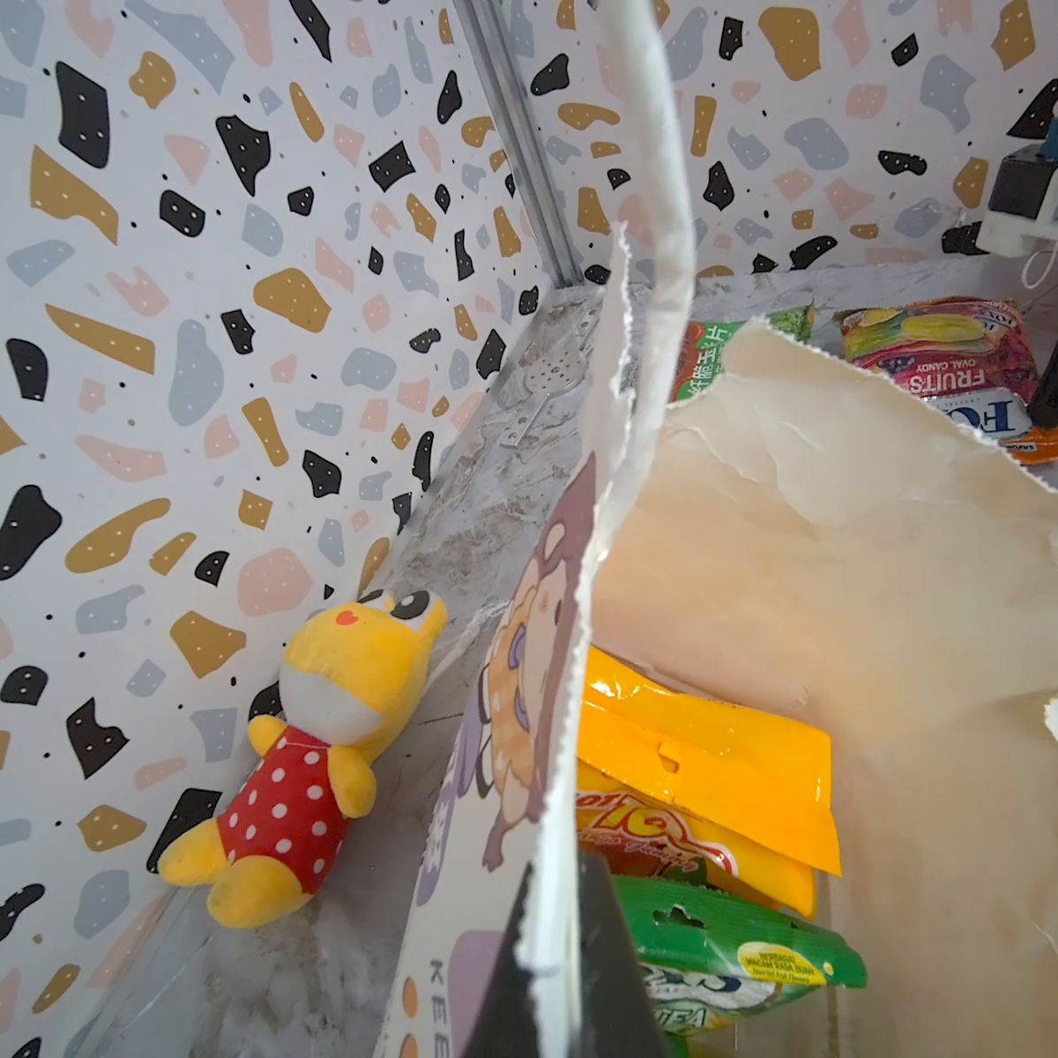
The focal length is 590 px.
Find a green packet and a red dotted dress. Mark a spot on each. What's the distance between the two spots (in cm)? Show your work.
Green packet: at (730, 957), depth ~ 17.1 cm
Red dotted dress: at (283, 821), depth ~ 34.3 cm
Difference in the image plane ~ 21.7 cm
Depth difference = 34.3 - 17.1 = 17.2 cm
Straight-line distance = sqrt(difference in the image plane**2 + depth difference**2) = sqrt(21.7**2 + 17.2**2) = 27.7 cm
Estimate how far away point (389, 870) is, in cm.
36.7
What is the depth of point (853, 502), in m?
0.18
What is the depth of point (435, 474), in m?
0.61
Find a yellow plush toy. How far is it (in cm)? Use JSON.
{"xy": [353, 663], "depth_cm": 36.6}
